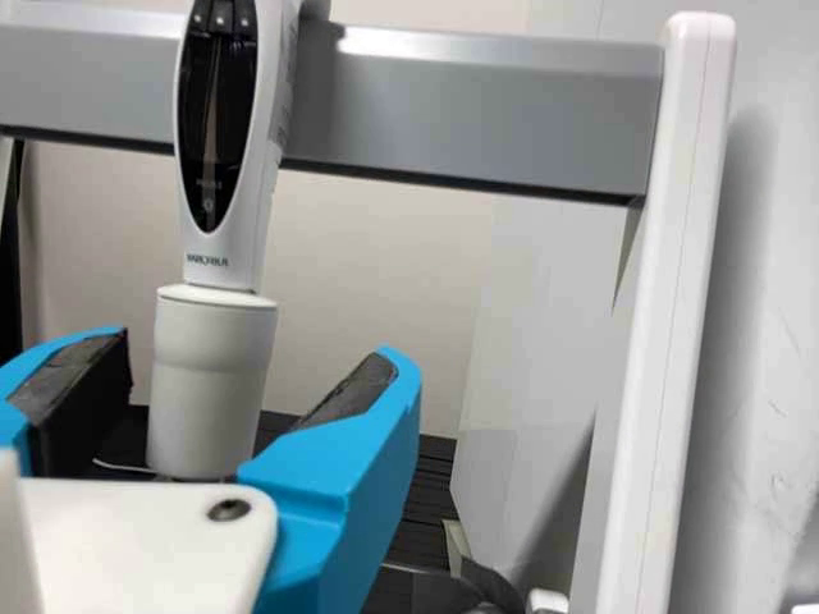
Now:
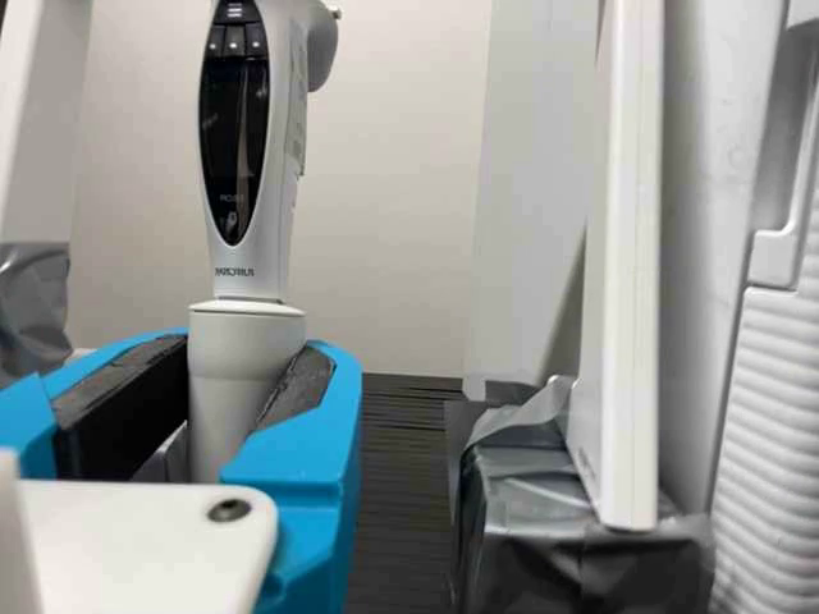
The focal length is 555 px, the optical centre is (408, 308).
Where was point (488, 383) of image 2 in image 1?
[464, 560]
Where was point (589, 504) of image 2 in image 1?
out of view
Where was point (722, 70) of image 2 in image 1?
[776, 364]
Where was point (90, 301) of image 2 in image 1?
[85, 303]
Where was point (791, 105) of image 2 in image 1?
out of view
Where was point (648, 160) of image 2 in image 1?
[664, 494]
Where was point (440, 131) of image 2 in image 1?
hidden
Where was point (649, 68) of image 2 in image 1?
[678, 367]
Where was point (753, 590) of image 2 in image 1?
out of view
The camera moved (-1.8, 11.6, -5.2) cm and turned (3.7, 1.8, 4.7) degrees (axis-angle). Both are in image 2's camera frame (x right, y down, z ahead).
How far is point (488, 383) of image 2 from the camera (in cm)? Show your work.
In image 1: (464, 560)
Lens distortion: small
With the camera's turn undone = (464, 560) rotated by (-3.7, -1.8, -4.7) degrees = (470, 599)
Disparity in y = 599 - 383 = 216 px
Pixels from centre = 599 - 308 = 291 px
Depth = (focal length * move down - pixels from centre * move ahead) / disparity = (555 * 11.6 - 291 * (-5.2)) / 216 = (6438 - (-1513.2)) / 216 = 7951.2 / 216 = 36.8 cm
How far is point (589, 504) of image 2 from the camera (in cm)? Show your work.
In image 1: out of view, so can't triangulate
Depth by eye ≈ 22.2 cm
